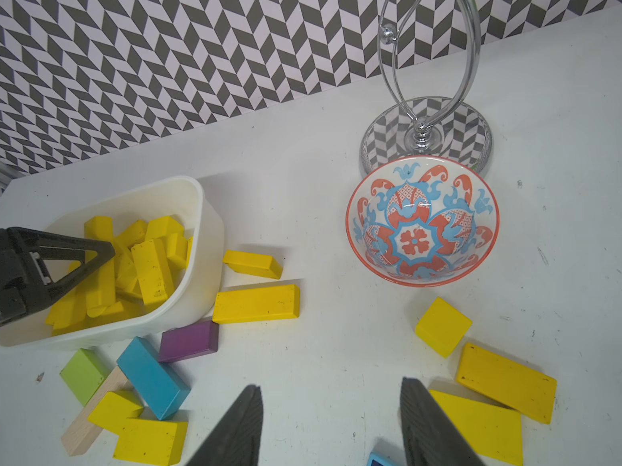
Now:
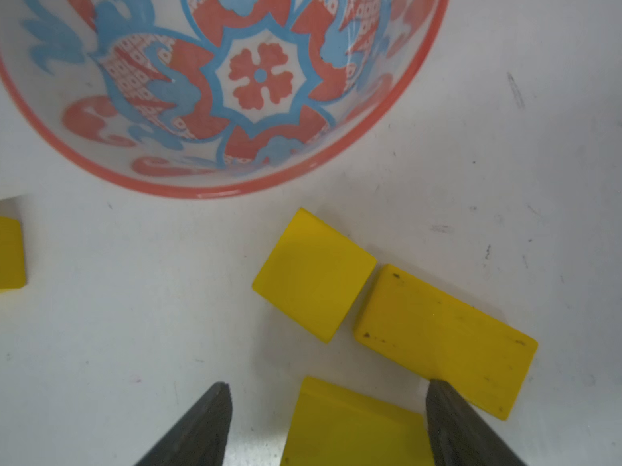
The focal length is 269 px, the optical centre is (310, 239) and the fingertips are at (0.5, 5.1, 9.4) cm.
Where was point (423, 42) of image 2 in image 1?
[489, 247]
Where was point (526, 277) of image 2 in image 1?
[557, 351]
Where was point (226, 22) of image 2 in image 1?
[400, 220]
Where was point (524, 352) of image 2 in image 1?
[549, 385]
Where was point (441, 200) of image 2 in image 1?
[505, 304]
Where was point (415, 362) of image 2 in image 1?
[490, 391]
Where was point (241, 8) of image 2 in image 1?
[407, 215]
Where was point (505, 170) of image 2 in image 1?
[540, 293]
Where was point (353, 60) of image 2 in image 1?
[458, 240]
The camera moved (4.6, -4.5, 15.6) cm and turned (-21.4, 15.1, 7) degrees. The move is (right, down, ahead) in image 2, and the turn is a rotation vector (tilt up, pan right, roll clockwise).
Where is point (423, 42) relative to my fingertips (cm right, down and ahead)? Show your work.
Same point in image 1: (489, 247)
Lens distortion: small, but non-square pixels can throw off triangulation
Depth by eye ≈ 7.5 cm
Right of the camera ≈ 3.1 cm
Down from the camera ≈ -5.2 cm
From the fingertips = (right, down, depth) - fingertips = (3.1, -5.2, 7.5) - (0.5, 5.1, 9.4) = (2.6, -10.3, -1.9) cm
Between the fingers? no
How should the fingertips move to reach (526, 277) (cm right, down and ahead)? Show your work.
Same point in image 1: (557, 351)
Lens distortion: small
Without the rotation = (557, 351) rotated by (21.4, -15.1, -7) degrees = (444, 215)
Shift in x = 444 - 526 = -82 px
Pixels from centre = 444 - 310 = 134 px
Depth = (focal length · move right - pixels from centre · move ahead) / shift = (269 · 4.6 - 134 · 15.6) / (-82) = (1237.4 - 2090.4) / (-82) = -853 / (-82) = 10.4 cm
Right of the camera ≈ 8.3 cm
Down from the camera ≈ 1.3 cm
From the fingertips = (right, down, depth) - fingertips = (8.3, 1.3, 10.4) - (0.5, 5.1, 9.4) = (7.8, -3.8, 1.0) cm
Between the fingers? no
